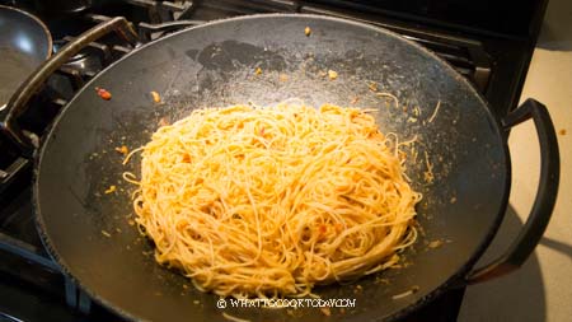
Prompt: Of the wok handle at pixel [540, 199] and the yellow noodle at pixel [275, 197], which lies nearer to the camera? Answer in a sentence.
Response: Comparing the wok handle at pixel [540, 199] and the yellow noodle at pixel [275, 197], the smaller distance from the camera belongs to the wok handle.

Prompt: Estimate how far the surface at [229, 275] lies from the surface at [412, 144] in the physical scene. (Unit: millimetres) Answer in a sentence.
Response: From the surface at [412, 144] to the surface at [229, 275] it is 219 millimetres.

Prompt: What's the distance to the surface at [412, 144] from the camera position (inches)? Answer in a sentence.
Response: Looking through the camera, the surface at [412, 144] is about 29.2 inches away.

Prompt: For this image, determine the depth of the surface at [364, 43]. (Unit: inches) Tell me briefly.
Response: The depth of the surface at [364, 43] is 30.3 inches.

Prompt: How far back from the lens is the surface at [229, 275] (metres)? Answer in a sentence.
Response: The estimated depth of the surface at [229, 275] from the camera is 0.648 metres.

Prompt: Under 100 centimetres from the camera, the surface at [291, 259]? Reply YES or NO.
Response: YES.

